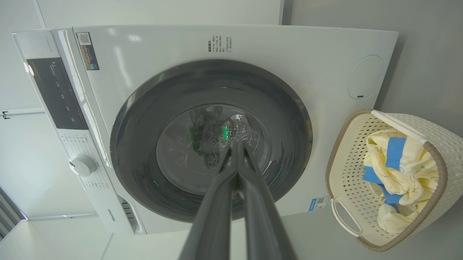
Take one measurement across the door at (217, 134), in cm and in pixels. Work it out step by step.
Physical span ≈ 41.4 cm
Edges: (112, 161), (307, 113)
Span in pixels = √((307 - 112)² + (161 - 113)²) = 201 px
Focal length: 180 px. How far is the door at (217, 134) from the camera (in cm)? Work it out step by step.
Depth = focal length × physical span / span in pixels = 180 × 41.4 / 201 = 37.1 cm
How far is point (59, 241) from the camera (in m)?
1.080
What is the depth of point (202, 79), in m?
0.320
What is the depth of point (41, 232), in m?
1.123
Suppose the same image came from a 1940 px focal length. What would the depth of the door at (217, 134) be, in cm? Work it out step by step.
Depth = focal length × physical span / span in pixels = 1940 × 41.4 / 201 = 399.6 cm
